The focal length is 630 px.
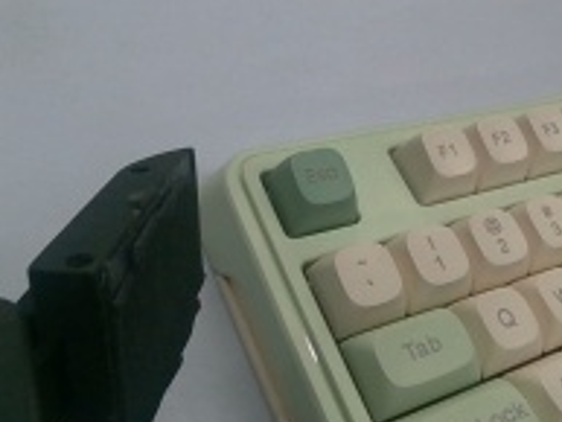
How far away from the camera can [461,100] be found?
24.1 cm

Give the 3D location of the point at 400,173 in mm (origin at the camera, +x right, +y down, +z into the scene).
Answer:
(33, -10, 168)

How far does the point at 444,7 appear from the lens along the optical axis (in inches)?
11.11

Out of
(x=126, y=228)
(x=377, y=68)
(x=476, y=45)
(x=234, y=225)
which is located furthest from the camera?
(x=476, y=45)

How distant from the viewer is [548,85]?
10.19 inches

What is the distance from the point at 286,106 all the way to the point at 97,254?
156 millimetres

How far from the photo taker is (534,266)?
0.15 meters

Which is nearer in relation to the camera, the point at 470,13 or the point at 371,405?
the point at 371,405

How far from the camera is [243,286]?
6.12 inches

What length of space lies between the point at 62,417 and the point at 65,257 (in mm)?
18

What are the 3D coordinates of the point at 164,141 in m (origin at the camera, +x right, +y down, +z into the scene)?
(-0.036, -0.022, 0.202)

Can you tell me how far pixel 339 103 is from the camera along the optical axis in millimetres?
228

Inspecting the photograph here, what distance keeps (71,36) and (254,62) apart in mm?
64

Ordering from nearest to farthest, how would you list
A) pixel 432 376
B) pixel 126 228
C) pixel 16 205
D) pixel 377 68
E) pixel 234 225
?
pixel 126 228 < pixel 432 376 < pixel 234 225 < pixel 16 205 < pixel 377 68

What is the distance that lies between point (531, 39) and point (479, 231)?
168mm

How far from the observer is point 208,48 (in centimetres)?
23.4

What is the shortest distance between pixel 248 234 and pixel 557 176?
93 millimetres

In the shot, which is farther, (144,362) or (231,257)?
(231,257)

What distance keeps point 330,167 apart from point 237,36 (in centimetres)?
11.1

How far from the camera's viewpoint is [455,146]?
6.45 inches

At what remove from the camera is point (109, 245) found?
74 mm

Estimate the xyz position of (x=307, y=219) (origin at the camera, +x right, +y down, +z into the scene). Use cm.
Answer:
(0.7, 0.2, 14.8)

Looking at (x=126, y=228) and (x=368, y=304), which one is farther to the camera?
(x=368, y=304)
